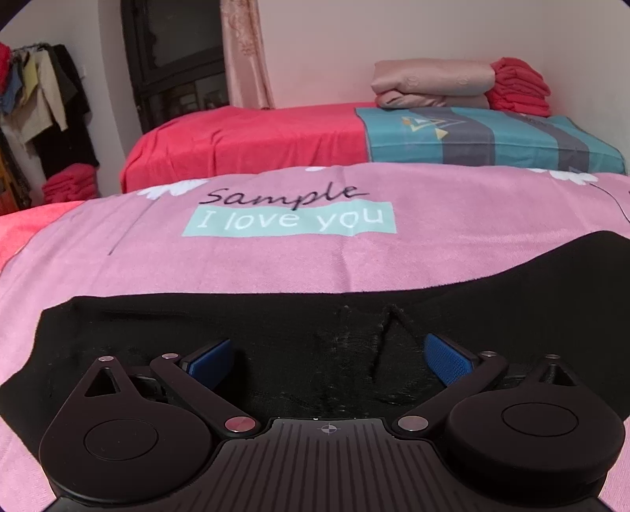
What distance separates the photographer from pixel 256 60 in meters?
1.11

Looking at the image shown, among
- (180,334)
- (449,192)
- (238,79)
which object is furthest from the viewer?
(238,79)

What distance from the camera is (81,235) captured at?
0.28 m

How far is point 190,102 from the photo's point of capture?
4.783 ft

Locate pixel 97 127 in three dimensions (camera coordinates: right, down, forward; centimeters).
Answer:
(-140.7, -85.7, 124.1)

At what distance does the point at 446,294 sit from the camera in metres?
0.17

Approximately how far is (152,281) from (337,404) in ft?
0.60

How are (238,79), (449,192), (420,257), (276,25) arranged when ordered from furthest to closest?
(238,79)
(276,25)
(449,192)
(420,257)

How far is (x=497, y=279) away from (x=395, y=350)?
0.09 meters

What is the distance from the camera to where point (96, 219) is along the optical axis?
0.31m

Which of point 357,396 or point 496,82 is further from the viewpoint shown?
point 496,82

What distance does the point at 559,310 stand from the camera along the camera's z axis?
0.447ft

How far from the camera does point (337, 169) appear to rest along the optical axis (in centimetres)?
34.2

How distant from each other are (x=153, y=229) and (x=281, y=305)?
0.19 m

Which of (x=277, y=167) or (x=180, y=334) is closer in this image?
(x=180, y=334)

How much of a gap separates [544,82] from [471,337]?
1.61m

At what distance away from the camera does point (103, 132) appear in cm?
127.0

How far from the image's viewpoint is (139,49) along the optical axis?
3.806 feet

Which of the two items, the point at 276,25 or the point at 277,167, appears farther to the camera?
the point at 276,25

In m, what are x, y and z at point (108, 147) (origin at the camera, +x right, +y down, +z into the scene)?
(-1.340, -0.734, 1.331)

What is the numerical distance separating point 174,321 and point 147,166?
81.6 cm

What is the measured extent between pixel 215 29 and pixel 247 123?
98.6cm

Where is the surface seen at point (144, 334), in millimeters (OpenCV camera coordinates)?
(-110, 41, 150)
